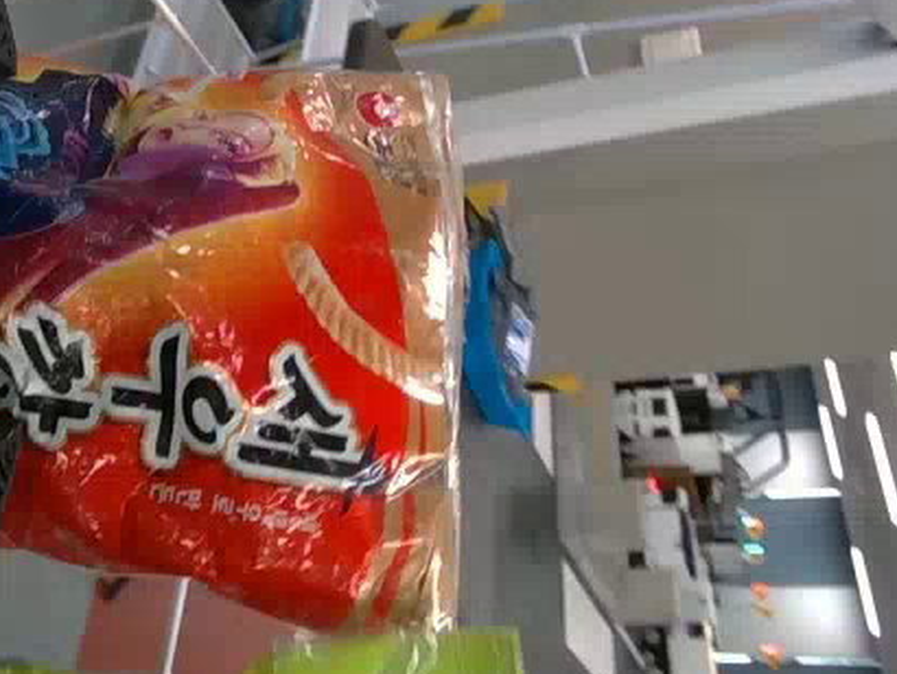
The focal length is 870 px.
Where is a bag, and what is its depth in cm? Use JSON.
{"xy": [195, 281], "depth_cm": 19.2}
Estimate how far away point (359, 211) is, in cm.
21.2
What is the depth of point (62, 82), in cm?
22.2
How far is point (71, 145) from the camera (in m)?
0.210
